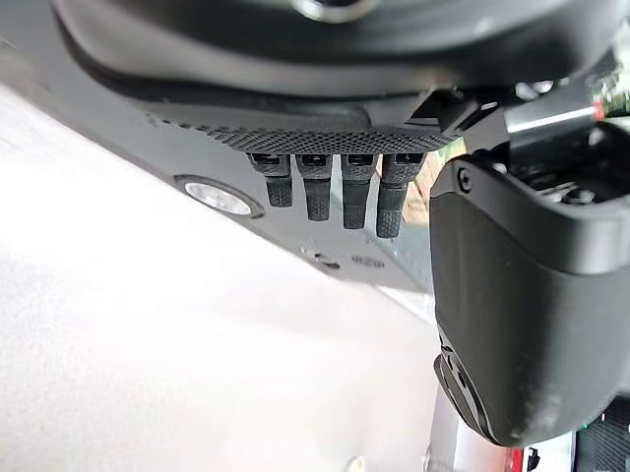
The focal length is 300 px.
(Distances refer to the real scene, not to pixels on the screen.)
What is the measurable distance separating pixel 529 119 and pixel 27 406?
749mm

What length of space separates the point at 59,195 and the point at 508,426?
2.178 feet

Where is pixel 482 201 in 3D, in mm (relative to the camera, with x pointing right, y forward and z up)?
(38, 74, 11)

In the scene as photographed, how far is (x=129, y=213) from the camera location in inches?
23.04

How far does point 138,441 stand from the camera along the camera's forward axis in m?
0.633

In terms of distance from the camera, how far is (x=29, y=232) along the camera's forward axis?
47.2 cm

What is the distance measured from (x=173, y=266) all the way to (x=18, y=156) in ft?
1.007

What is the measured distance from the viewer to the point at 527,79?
59mm

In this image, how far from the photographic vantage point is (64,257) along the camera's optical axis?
512 millimetres

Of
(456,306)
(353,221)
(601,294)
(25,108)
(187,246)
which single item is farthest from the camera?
(187,246)

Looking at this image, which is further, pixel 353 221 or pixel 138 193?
pixel 138 193

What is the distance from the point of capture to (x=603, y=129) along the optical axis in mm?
65

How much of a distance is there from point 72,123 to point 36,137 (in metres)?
0.054

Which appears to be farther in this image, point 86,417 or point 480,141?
point 86,417

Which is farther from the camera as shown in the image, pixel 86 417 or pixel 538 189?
pixel 86 417

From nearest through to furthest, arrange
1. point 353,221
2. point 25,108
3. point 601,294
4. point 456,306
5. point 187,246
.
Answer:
point 601,294 < point 456,306 < point 353,221 < point 25,108 < point 187,246

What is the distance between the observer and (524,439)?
8.7 centimetres

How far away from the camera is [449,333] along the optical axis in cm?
10.5

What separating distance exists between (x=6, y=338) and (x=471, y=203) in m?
0.682

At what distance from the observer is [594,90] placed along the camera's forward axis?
63 mm

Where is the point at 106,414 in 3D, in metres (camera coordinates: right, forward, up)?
(-0.435, 0.583, -0.329)

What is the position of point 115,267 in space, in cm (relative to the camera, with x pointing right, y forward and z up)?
(-40.9, 57.4, -4.1)

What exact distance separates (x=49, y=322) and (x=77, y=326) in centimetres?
4.2
